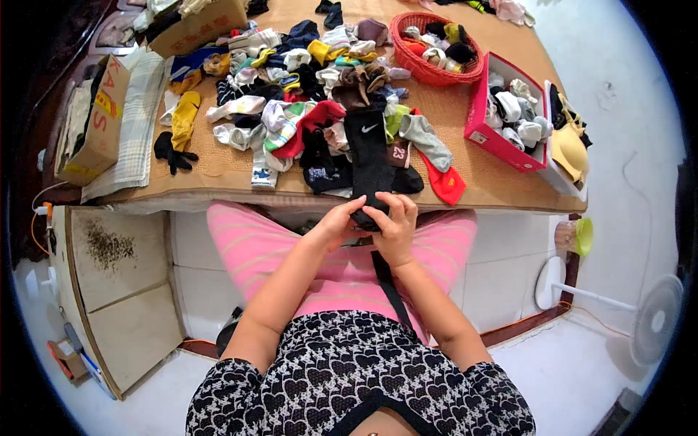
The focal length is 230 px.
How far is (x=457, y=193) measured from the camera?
0.505m

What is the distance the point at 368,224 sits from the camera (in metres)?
0.397

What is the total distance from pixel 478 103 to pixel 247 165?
0.639 m

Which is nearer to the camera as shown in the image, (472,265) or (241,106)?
(241,106)

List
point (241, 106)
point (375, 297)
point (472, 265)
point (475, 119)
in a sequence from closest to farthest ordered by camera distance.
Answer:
point (375, 297), point (241, 106), point (475, 119), point (472, 265)

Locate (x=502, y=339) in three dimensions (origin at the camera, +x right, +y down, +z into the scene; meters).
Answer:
(0.962, 0.785, 1.014)

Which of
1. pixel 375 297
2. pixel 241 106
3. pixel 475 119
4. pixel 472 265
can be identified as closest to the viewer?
pixel 375 297

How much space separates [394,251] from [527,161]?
1.573ft

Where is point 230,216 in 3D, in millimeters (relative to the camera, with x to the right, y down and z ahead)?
(-294, 3, 496)

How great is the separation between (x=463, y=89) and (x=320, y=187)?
513 millimetres

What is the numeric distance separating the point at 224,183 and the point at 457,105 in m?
0.673

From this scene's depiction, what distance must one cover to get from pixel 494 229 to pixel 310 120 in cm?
96.8

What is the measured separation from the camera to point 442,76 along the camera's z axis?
45.1 cm

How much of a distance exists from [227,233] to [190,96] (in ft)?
1.441

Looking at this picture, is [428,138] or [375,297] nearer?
[375,297]

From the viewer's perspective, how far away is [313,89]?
0.489 m

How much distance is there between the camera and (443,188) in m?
0.504

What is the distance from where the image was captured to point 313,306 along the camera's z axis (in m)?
0.368

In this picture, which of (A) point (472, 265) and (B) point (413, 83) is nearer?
(B) point (413, 83)

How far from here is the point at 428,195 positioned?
0.516 metres

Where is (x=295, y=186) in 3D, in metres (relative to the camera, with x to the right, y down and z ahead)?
(-0.126, -0.067, 0.501)

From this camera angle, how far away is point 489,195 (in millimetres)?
514

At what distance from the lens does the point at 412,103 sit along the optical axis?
0.525 metres
